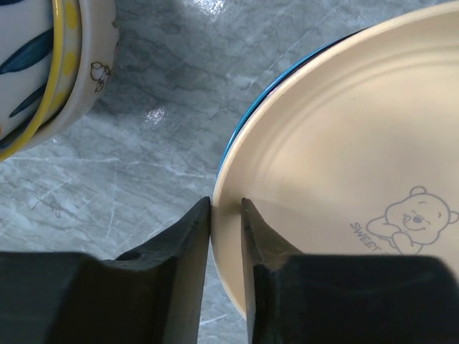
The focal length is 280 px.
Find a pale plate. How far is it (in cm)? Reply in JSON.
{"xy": [345, 159], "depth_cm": 14.7}
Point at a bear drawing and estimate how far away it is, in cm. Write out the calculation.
Position in the image: (413, 222)
Edges: (389, 242), (442, 199)
Span in pixels = sqrt((442 - 389)^2 + (242 - 199)^2) = 68 px
True span: about 3.6 cm
Distance = focal length * true span / span in pixels = 280 * 3.6 / 68 = 14.8 cm
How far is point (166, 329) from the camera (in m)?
0.069
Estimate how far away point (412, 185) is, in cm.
14.9
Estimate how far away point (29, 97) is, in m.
0.095
